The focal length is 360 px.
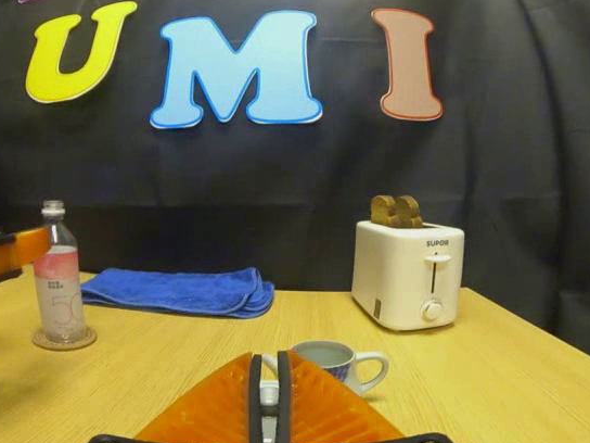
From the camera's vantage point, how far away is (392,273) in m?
0.441

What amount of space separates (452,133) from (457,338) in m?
0.440

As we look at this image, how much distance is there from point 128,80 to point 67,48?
234mm

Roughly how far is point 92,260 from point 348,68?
2.305 ft

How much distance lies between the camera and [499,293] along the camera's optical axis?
23.60 inches

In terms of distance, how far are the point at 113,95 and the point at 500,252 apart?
2.857 feet

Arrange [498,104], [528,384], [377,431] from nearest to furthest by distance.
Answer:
[377,431], [528,384], [498,104]

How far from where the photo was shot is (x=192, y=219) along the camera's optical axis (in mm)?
646

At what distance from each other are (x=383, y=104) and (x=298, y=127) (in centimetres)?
17.3

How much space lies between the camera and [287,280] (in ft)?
2.169

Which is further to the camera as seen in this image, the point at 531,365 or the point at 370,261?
the point at 370,261

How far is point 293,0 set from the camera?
0.607 meters

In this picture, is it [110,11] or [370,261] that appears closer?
[370,261]

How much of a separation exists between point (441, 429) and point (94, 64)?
35.32 inches

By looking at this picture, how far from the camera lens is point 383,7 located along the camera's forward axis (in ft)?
1.984

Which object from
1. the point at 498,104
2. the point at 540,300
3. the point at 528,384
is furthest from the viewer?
the point at 498,104

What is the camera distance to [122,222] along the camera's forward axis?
64.6 cm

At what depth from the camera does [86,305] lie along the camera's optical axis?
49.3cm

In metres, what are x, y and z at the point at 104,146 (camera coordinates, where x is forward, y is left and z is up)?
(0.621, 0.390, 0.174)

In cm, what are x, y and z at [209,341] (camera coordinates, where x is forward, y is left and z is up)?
(41.7, 10.7, -17.8)

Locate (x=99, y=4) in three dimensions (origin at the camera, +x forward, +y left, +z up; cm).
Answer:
(60.6, 48.2, 61.7)

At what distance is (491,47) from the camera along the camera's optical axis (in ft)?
1.928
